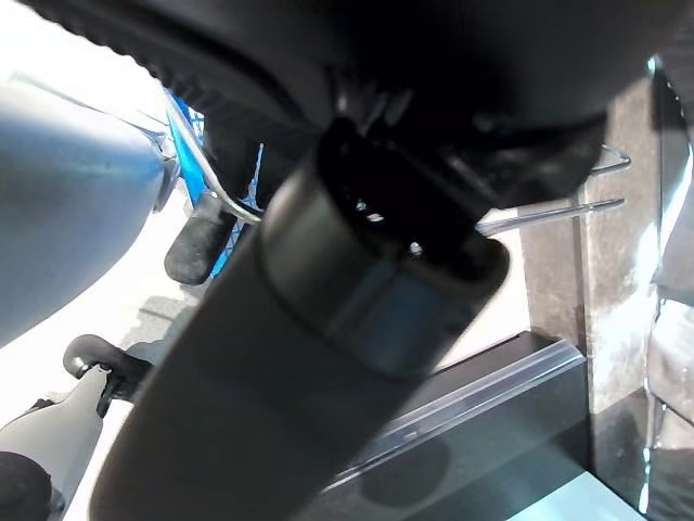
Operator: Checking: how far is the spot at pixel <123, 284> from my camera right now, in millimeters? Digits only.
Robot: 482
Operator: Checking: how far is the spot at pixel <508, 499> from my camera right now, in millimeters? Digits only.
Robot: 628
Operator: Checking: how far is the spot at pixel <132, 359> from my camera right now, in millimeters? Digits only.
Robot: 511
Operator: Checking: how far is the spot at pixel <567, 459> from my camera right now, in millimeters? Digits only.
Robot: 658
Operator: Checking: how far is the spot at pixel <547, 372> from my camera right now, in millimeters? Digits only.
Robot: 584
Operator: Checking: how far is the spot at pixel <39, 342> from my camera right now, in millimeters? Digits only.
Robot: 470
